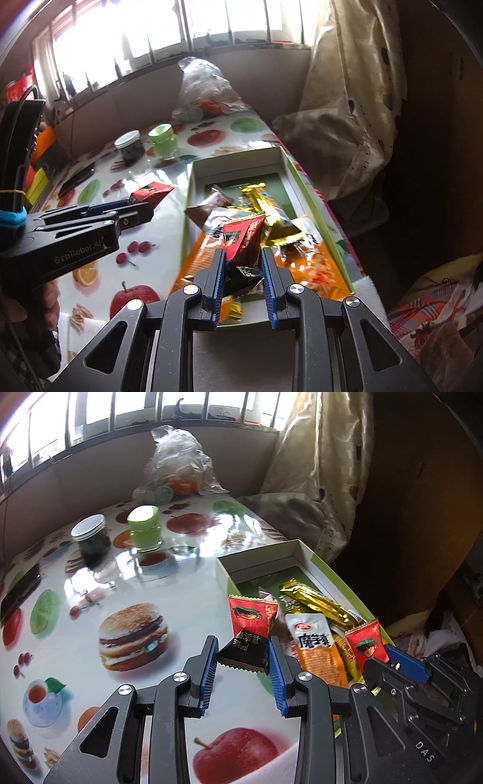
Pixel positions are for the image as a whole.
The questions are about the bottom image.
Is the open box at (319, 569) farther from the camera than the small red-and-black snack packet at (248, 633)? Reply YES or NO.
YES
Okay, the spot at pixel (288, 441) versus the table at (151, 585): which one's closer to the camera?
In the depth comparison of the spot at pixel (288, 441) and the table at (151, 585), the closer one is the table at (151, 585).
Estimate the distance from the camera to the green jar at (144, 527).
Looking through the camera, the green jar at (144, 527) is about 9.5 inches away.
Which is nearer to the camera, would you say: the spot at pixel (273, 678) or the dark jar at (90, 536)?
Looking at the spot at pixel (273, 678) and the dark jar at (90, 536), the camera sits closer to the spot at pixel (273, 678).
How far off is the open box at (319, 569) from the small red-and-black snack packet at (248, 633)?
Between the small red-and-black snack packet at (248, 633) and the open box at (319, 569), the distance is 7.9 inches.
ok so the spot at pixel (330, 448) and the spot at pixel (157, 567), which one is further away from the camera in this shot
Comparing how far the spot at pixel (330, 448) and the spot at pixel (157, 567) are from the camera, the farther is the spot at pixel (330, 448).
